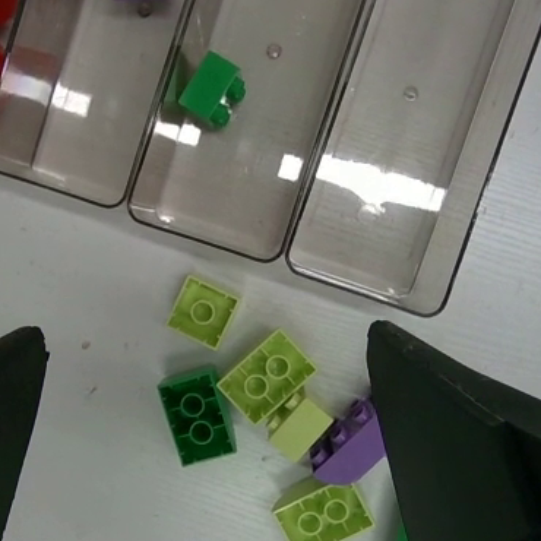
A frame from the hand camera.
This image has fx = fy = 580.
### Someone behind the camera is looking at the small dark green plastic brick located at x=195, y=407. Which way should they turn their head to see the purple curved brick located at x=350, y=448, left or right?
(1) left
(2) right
2

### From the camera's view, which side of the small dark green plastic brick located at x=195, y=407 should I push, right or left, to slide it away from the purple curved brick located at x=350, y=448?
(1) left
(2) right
2

